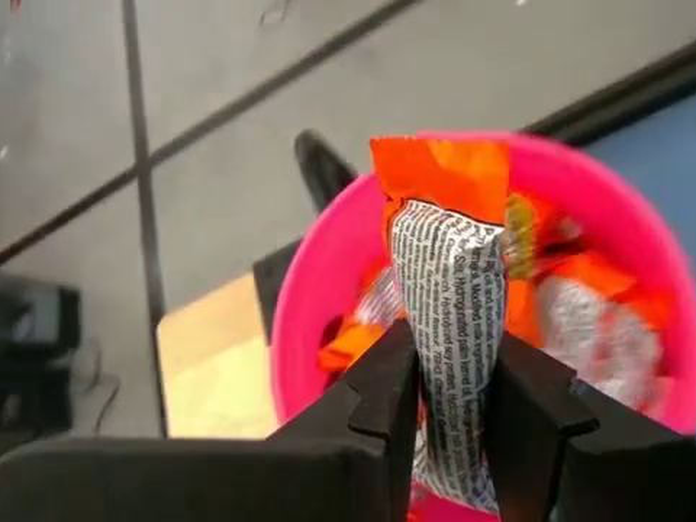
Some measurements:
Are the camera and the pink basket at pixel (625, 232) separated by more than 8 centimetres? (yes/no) Yes
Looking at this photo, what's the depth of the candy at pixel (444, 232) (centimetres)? The estimated depth of the candy at pixel (444, 232) from the camera is 7.8 centimetres.
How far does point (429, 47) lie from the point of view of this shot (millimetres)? From the lens, point (429, 47) is about 1391 millimetres away.
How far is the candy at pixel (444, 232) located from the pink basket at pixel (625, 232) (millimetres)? The straight-line distance between the candy at pixel (444, 232) and the pink basket at pixel (625, 232) is 100 millimetres.
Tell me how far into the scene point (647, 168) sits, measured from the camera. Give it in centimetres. The camera sees point (647, 168) at a depth of 24.2 centimetres.
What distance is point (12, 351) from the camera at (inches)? Point (12, 351) lies at roughly 60.0 inches from the camera.
